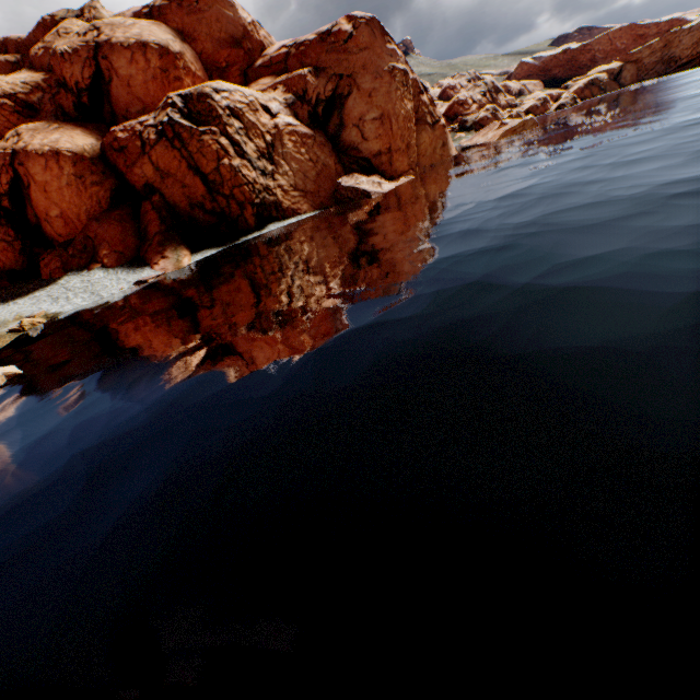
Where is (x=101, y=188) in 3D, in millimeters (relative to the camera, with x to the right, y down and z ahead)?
(-28149, -18250, 39594)

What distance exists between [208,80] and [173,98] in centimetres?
1139

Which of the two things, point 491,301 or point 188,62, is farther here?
point 188,62

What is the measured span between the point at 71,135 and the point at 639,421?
183ft

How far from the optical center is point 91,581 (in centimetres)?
730

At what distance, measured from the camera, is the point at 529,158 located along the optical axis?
35.0 meters

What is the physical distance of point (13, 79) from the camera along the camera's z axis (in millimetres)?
43250

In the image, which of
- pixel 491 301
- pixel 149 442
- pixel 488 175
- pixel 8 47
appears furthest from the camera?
pixel 8 47

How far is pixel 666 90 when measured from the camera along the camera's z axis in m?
52.1

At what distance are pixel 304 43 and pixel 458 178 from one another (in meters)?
30.0

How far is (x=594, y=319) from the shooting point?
10219 millimetres

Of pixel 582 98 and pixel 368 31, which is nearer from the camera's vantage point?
pixel 368 31

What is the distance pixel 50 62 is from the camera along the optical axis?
4416 cm

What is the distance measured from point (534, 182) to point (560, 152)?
1119cm

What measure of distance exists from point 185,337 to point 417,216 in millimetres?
19057

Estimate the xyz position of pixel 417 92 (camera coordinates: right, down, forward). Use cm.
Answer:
(924, -3537, 4806)

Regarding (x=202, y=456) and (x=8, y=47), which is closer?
(x=202, y=456)

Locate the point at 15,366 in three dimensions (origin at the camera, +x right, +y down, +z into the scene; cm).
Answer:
(-2082, 106, 2181)

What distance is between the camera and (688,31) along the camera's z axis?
2618 inches

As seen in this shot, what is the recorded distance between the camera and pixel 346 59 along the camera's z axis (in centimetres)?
4444

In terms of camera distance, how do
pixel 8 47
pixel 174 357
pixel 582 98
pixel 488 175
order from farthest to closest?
pixel 582 98 → pixel 8 47 → pixel 488 175 → pixel 174 357

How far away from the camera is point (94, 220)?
129 ft

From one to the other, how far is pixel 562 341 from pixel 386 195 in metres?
34.6
